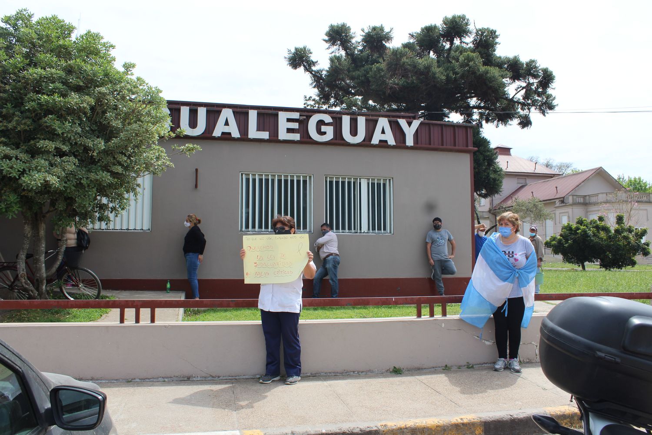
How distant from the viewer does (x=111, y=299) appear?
8320 millimetres

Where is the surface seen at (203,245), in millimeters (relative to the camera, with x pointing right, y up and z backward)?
(-2254, -508, -9227)

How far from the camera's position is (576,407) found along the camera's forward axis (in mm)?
4637

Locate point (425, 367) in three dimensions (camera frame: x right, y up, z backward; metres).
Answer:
(1.15, -1.73, -5.77)

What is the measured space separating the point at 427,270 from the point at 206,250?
471 cm

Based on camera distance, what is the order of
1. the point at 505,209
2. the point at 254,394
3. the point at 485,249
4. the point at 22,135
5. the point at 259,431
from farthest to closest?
the point at 505,209
the point at 22,135
the point at 485,249
the point at 254,394
the point at 259,431

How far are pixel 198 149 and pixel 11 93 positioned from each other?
3399mm

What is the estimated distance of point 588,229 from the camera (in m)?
23.1

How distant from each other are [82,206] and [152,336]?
2.85 m

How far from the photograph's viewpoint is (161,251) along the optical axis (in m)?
9.80

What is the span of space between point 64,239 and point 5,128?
1.91m

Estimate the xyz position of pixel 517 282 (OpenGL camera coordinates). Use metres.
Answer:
(2.13, -0.72, -5.59)

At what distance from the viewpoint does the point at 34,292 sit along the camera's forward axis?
7.51m

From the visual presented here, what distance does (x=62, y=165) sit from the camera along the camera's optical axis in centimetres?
683

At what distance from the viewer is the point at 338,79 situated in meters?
28.9

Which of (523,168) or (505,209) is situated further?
(523,168)

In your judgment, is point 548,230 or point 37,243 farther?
point 548,230

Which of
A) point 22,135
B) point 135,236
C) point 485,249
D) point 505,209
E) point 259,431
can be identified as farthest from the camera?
point 505,209

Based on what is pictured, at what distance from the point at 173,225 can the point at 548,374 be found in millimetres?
8344

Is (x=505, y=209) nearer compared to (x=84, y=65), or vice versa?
(x=84, y=65)

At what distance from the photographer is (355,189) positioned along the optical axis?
10.9 meters

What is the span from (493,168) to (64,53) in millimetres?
20965

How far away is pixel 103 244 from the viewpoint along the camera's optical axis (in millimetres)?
9625
